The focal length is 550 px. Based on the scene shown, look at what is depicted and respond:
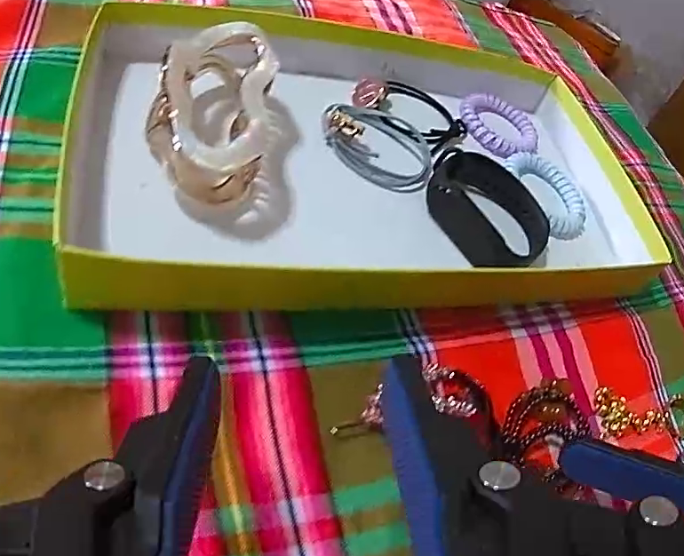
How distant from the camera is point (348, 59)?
0.923ft

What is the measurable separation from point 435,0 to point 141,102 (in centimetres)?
26.2

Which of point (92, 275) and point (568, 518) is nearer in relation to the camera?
point (568, 518)

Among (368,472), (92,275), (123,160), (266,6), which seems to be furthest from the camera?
(266,6)

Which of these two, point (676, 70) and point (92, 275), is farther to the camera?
point (676, 70)

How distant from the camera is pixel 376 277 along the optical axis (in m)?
0.183

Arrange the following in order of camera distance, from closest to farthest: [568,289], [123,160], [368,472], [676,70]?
[368,472]
[123,160]
[568,289]
[676,70]

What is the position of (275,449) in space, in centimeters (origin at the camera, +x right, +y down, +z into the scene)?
(-2.0, 5.5, 16.9)

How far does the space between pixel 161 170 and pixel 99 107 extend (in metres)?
0.046

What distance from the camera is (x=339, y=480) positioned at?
17.0 cm

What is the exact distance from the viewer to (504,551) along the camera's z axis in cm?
6.8

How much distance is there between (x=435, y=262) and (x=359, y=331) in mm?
52

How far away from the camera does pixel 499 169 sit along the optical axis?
0.260 metres

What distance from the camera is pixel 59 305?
16.6 cm

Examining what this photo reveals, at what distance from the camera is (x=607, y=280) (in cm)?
23.8

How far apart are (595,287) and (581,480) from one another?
3.89 inches

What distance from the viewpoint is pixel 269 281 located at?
6.83 inches

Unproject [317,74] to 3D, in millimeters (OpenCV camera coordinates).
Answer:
(-12, -110, 282)

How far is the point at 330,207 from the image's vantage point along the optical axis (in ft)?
0.756

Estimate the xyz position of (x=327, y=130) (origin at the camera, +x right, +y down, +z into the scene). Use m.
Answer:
(-0.006, -0.069, 0.249)

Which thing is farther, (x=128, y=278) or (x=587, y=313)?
(x=587, y=313)

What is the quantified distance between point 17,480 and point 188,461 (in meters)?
0.086

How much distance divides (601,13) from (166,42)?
1.344 metres
